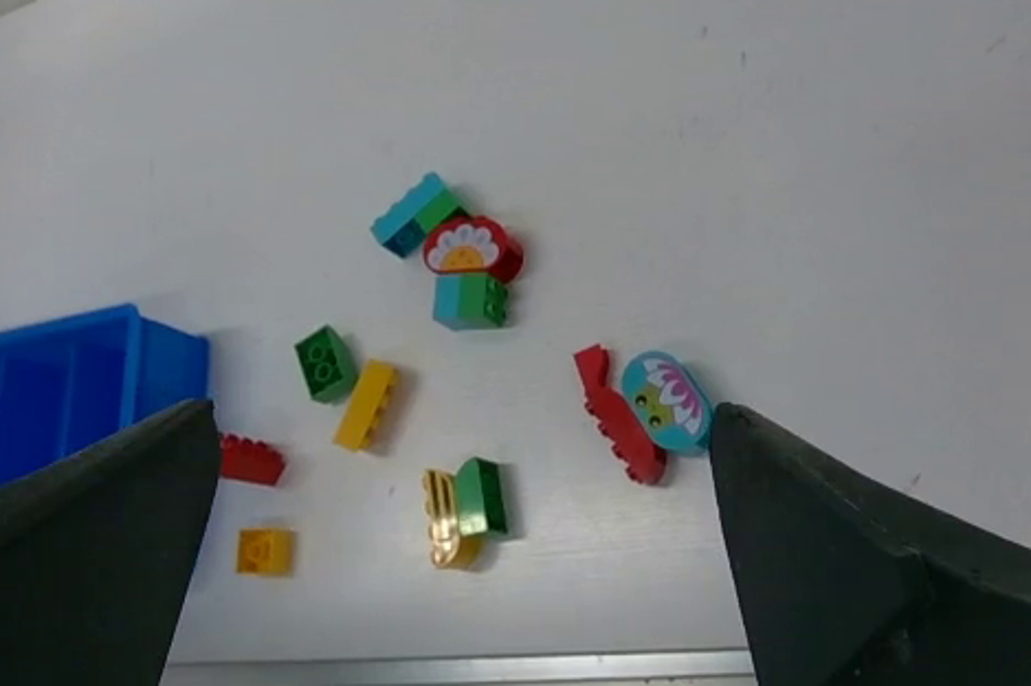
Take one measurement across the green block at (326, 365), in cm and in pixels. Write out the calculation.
True size ≈ 5.4 cm
Edge pixels: (314, 332), (339, 398)
Apparent size = √((339 - 314)² + (398 - 332)²) = 71 px
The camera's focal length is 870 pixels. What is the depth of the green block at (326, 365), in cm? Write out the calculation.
Distance from the camera = focal length · true size / apparent size = 870 · 5.4 / 71 = 66.2 cm
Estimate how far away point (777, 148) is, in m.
0.551
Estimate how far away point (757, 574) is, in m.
0.123
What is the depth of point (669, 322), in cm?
55.0
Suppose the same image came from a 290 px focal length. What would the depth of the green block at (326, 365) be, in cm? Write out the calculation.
Distance from the camera = focal length · true size / apparent size = 290 · 5.4 / 71 = 22.1 cm
